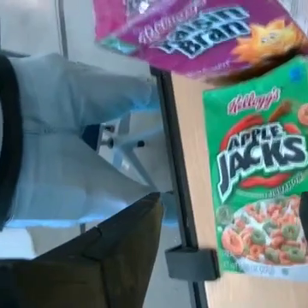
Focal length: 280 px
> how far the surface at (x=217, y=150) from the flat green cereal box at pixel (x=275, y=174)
approx 4.0 centimeters
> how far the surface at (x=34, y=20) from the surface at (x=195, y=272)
approx 273.3 centimeters
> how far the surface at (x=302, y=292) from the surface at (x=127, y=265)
approx 15.9 centimeters
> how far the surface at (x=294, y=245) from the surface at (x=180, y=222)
approx 12.4 centimeters
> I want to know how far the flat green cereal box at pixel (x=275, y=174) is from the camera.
Depth: 14.0 centimeters.
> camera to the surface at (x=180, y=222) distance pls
About 24.5 centimeters.
